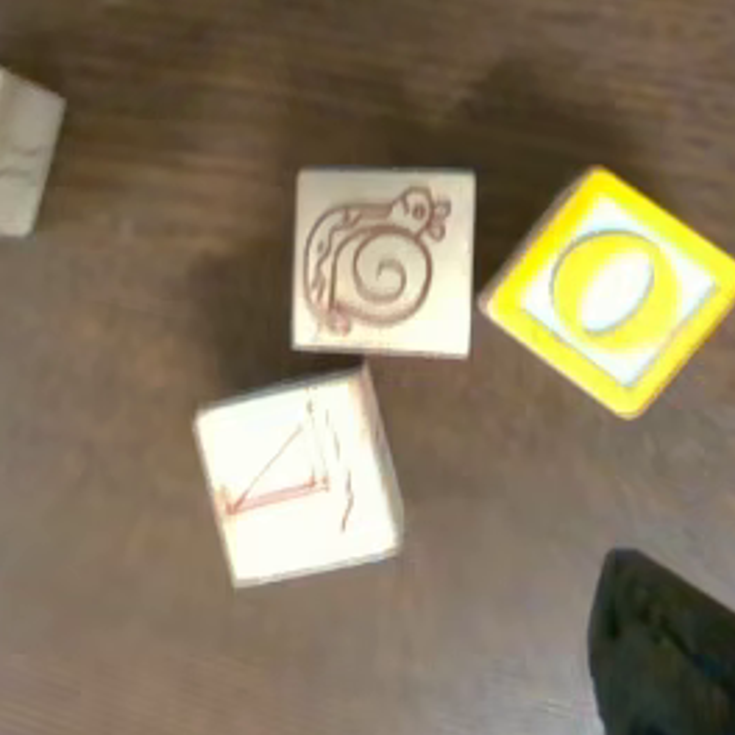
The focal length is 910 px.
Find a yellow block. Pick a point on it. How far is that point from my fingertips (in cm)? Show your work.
Where the fingertips would meet: pixel (249, 593), depth ≈ 9.5 cm
Yellow block: pixel (613, 293), depth ≈ 14.8 cm
Forward = object depth - fingertip depth = 14.8 - 9.5 = 5.3 cm
Right of the fingertips ≈ 6.0 cm
Down from the fingertips ≈ -3.0 cm
Total distance = √(forward² + right² + down²) = √(5.3² + 6.0² + (-3.0)²) = 8.5 cm
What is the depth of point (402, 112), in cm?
18.6
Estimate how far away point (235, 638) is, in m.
0.189
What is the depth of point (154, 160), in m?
0.195
